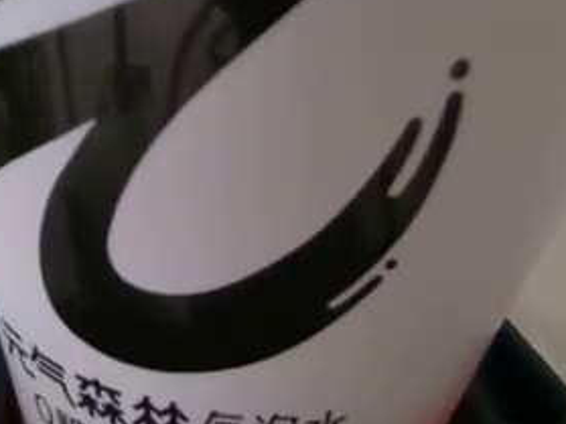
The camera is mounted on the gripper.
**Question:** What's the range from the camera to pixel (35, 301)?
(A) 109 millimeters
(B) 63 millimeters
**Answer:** B

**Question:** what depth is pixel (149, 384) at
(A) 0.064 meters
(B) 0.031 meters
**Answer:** A

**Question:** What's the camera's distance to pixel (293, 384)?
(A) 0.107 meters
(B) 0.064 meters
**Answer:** B

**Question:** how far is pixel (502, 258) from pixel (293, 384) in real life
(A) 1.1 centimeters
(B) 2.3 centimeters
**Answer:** B

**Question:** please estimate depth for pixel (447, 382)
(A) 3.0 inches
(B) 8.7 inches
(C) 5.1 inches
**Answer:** A

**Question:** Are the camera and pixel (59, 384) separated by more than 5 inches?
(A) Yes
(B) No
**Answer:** B

